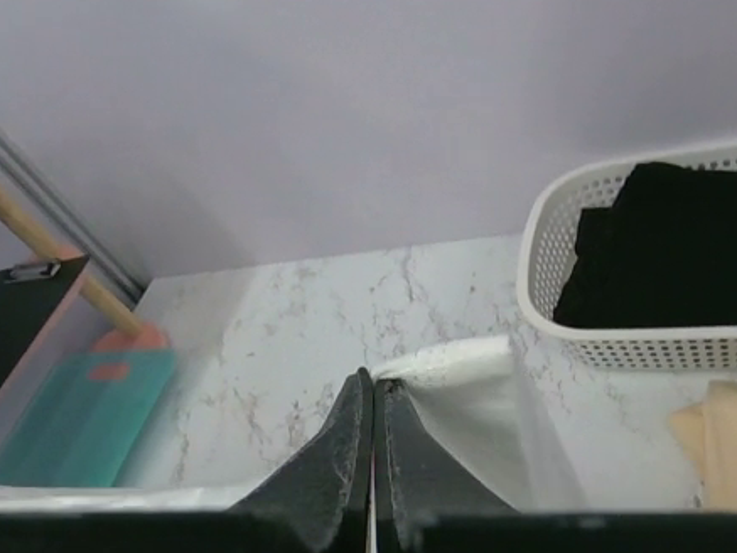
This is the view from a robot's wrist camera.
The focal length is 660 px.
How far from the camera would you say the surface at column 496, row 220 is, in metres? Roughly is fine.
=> 0.82 m.
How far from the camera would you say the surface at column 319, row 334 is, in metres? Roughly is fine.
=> 0.84 m.
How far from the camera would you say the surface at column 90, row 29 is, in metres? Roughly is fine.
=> 0.76 m.
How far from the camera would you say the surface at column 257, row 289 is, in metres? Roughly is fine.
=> 0.97 m.
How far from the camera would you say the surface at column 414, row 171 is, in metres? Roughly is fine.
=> 0.79 m.
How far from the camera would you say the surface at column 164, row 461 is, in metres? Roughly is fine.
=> 0.81 m.
